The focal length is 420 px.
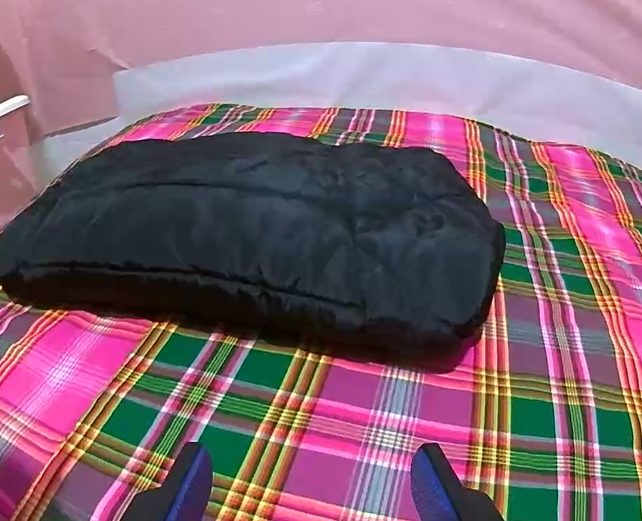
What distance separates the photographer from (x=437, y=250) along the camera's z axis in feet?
0.968

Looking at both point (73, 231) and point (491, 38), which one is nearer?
point (73, 231)

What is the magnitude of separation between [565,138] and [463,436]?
29.21 inches

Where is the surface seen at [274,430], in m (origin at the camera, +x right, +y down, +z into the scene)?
(-0.031, 0.111, 0.260)

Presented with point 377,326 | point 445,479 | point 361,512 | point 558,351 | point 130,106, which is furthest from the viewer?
point 130,106

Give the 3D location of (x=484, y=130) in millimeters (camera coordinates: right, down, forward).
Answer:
(319, -270, 772)

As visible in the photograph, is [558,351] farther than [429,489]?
Yes

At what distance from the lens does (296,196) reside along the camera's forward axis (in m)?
0.322

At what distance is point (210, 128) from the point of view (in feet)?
2.590

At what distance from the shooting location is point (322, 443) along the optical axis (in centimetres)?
25.1

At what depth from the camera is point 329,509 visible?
21.1cm

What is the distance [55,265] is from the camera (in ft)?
1.090

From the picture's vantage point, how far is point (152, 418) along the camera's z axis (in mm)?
265

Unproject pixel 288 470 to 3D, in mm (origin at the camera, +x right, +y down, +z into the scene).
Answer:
(-19, 126, 233)

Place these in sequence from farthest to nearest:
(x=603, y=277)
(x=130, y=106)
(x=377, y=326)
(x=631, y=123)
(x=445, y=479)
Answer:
(x=130, y=106) → (x=631, y=123) → (x=603, y=277) → (x=377, y=326) → (x=445, y=479)

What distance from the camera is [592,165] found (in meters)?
0.672

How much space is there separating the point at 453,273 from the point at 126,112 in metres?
1.039

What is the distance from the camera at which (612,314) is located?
355 millimetres

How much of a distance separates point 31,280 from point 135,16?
2.742 ft

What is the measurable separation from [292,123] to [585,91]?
1.928 feet

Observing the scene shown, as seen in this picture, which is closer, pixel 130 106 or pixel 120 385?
pixel 120 385

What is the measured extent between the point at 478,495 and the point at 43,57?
141.0cm

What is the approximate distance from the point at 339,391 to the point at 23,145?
85.6 cm
